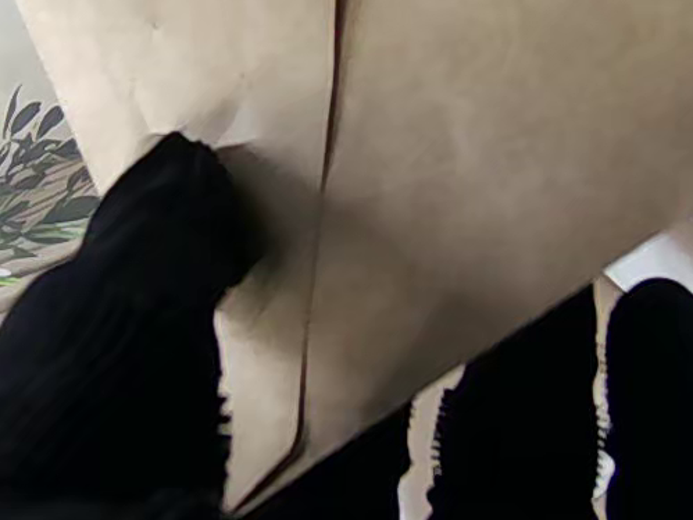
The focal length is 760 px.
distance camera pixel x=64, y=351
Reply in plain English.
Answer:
It's roughly 7.0 cm from the lens.
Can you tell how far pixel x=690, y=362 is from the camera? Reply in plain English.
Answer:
Close to 12.1 cm.
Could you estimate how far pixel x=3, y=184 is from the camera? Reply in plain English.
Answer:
That's 80.9 cm.
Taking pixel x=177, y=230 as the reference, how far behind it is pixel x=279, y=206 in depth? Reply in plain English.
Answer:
Close to 3.0 cm.
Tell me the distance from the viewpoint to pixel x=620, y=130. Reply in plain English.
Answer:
Somewhere near 10.3 cm.
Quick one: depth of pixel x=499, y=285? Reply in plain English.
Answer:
Depth: 10.9 cm.
